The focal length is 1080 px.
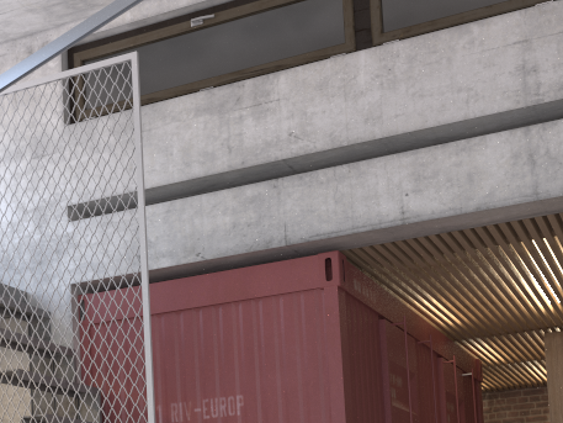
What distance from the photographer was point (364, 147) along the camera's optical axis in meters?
7.11

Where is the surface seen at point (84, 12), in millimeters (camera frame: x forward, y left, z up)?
(7972, 1384, 1349)

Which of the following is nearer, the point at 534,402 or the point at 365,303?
the point at 365,303

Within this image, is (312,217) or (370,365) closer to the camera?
(312,217)

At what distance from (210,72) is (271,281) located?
1.53 meters

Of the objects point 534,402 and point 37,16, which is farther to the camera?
point 534,402

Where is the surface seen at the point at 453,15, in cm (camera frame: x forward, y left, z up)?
(710, -102, 113)

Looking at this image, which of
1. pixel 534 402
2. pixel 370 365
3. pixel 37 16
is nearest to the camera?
pixel 370 365

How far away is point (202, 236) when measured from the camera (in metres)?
7.25

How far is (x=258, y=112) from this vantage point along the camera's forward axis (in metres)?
7.34

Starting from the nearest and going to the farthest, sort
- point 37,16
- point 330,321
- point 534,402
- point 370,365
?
point 330,321 < point 370,365 < point 37,16 < point 534,402

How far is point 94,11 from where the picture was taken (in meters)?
7.97

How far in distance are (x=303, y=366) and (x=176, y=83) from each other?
2.19 metres

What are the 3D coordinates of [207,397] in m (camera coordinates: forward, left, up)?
(7.06, 0.48, -1.20)

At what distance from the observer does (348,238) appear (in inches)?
275

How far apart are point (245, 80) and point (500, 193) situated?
1.86 metres

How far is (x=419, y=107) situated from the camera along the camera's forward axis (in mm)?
6943

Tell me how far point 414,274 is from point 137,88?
2.62 m

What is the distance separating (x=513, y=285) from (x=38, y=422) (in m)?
3.93

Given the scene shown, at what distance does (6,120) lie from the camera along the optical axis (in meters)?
8.08

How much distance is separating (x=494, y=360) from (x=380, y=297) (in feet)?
14.3

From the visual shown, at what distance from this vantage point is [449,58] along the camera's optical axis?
6959mm

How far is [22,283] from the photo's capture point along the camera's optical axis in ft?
25.2
